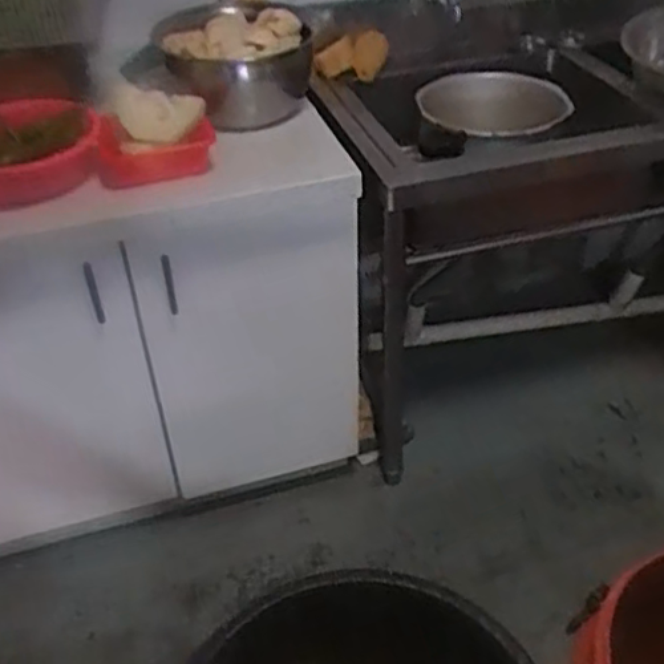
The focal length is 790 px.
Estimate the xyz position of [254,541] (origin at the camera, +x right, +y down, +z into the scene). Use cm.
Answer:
(-17.0, 45.9, 173.5)

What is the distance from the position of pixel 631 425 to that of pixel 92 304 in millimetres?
1333

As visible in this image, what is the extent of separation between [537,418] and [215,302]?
3.236ft

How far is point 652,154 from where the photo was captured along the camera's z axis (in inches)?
60.39

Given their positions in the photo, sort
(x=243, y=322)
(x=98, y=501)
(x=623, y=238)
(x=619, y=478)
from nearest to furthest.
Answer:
(x=243, y=322) < (x=98, y=501) < (x=619, y=478) < (x=623, y=238)

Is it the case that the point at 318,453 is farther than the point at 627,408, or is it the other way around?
the point at 627,408

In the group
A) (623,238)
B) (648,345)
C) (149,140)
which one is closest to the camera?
(149,140)

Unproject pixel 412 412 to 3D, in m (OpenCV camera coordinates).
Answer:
(0.200, 0.200, 1.961)

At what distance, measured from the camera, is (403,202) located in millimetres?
1416

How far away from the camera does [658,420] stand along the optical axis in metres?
1.941

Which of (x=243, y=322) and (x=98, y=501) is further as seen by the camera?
(x=98, y=501)

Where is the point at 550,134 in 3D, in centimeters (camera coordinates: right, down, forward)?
(41.3, -37.3, 148.7)

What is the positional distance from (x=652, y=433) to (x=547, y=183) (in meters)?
0.797

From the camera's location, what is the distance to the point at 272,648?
107.2 cm

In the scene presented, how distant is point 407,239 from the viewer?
152.0 cm

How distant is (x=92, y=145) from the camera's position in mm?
1163

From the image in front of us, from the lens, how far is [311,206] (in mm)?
1261

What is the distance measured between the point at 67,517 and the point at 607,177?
1284mm

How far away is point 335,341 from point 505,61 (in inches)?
32.86

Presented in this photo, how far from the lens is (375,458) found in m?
1.851

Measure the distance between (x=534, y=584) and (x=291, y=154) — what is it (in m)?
1.102

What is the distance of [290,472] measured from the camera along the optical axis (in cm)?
174.3

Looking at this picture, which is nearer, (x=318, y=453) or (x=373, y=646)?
(x=373, y=646)
